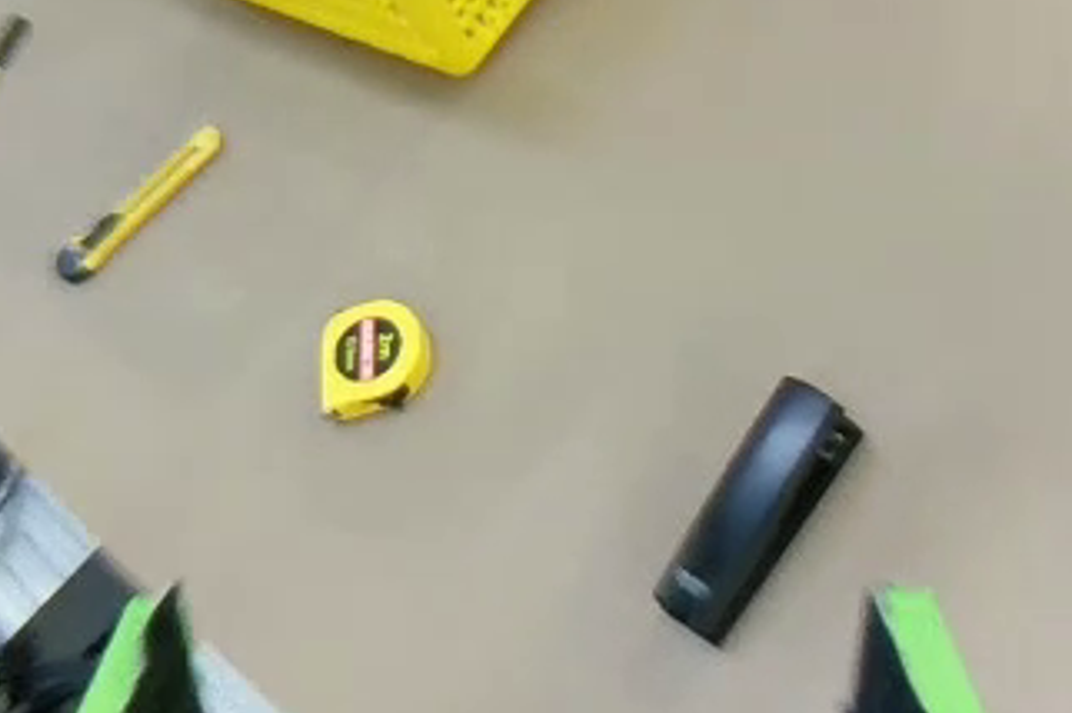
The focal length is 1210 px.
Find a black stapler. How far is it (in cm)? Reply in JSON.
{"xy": [804, 438], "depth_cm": 49.1}
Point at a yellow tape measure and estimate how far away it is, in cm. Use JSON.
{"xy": [374, 348], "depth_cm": 63.3}
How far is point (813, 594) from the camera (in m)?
0.51
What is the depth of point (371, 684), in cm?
55.5
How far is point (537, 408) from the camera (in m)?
0.60
